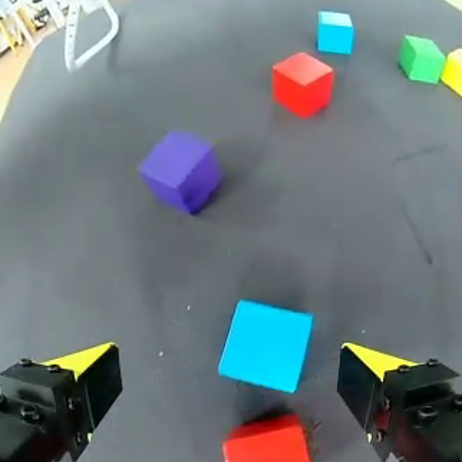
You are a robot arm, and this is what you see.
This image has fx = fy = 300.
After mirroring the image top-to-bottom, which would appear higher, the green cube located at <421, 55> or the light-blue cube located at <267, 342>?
The light-blue cube
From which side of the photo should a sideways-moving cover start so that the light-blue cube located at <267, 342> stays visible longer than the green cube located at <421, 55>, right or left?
Right
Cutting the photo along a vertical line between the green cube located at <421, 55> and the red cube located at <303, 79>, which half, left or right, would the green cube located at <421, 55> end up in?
Right
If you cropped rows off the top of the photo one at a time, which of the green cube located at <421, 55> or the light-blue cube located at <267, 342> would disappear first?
The green cube
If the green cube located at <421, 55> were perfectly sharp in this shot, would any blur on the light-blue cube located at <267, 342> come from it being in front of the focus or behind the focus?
In front of the focus
